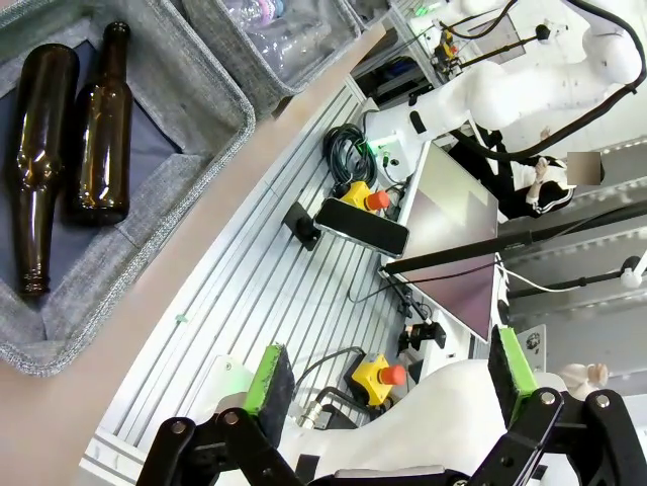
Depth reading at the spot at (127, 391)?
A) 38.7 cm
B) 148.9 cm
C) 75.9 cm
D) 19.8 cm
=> A
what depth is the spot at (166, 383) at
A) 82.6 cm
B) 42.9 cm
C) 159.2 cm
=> B
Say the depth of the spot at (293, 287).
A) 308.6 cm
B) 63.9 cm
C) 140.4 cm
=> B
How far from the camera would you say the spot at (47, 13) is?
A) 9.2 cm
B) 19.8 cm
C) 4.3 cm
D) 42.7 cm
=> B
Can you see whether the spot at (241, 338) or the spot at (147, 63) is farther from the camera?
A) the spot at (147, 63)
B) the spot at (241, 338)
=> B
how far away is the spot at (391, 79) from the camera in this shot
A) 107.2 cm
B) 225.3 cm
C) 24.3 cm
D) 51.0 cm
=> B
